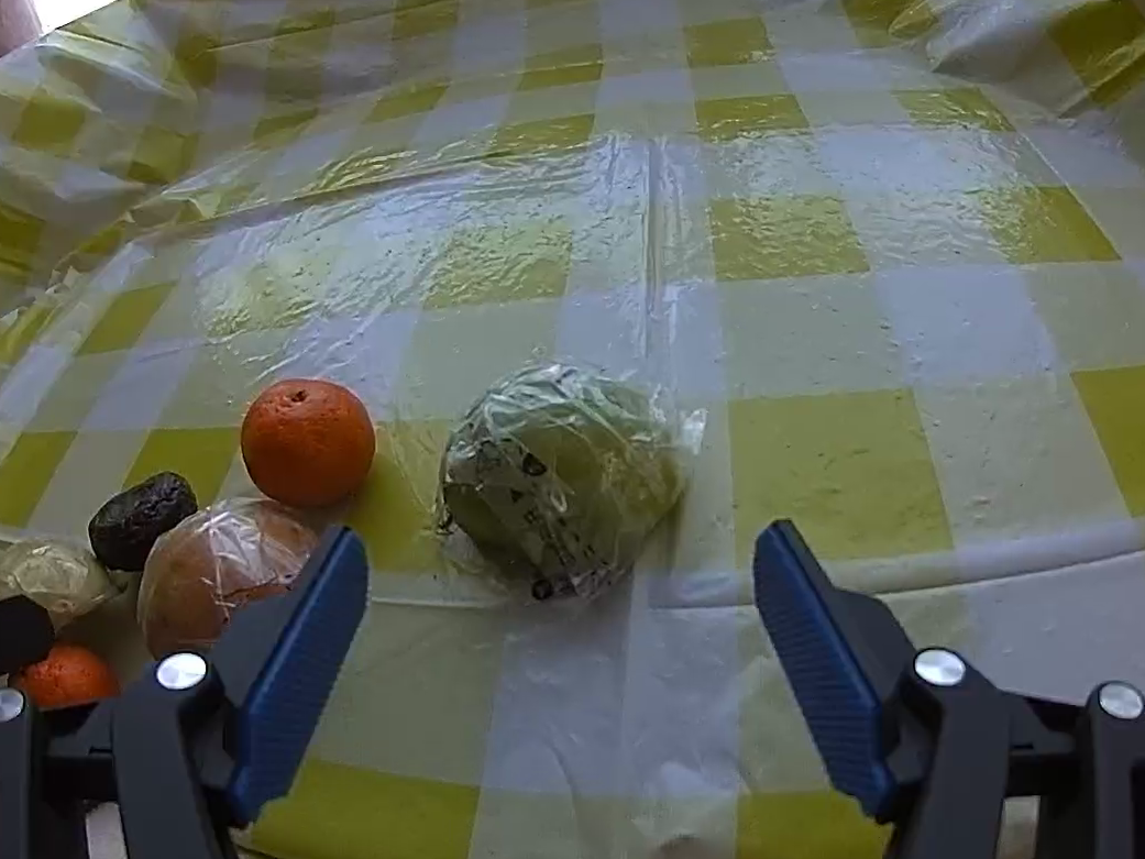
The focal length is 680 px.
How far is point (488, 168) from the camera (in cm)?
33.8
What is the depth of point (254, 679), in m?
0.072
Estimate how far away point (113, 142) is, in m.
0.455
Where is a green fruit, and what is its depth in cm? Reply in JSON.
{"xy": [562, 466], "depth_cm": 15.1}
